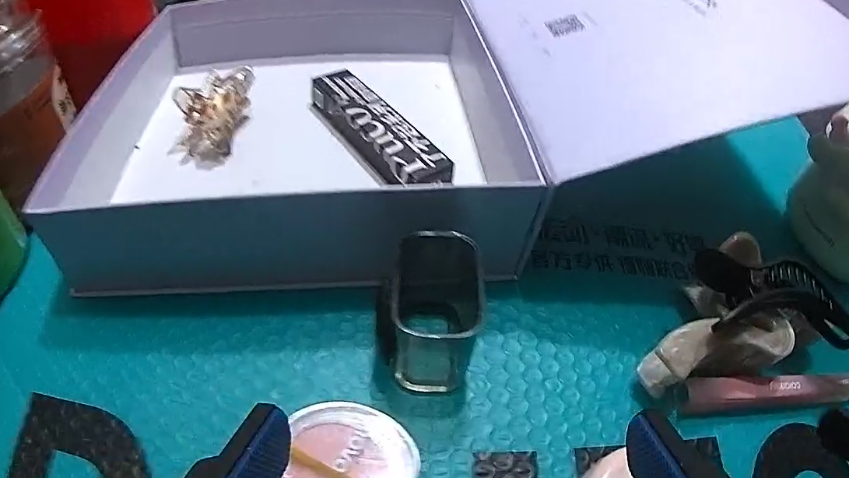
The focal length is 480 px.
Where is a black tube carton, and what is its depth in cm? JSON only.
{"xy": [383, 130], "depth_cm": 24.4}
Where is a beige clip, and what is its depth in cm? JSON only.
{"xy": [713, 348], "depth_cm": 17.1}
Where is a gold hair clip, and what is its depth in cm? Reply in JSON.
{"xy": [215, 114], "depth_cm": 22.9}
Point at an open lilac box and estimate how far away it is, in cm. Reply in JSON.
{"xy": [301, 239], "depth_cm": 17.9}
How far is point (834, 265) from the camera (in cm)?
24.7
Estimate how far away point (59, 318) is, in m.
0.173
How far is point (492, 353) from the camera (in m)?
0.196
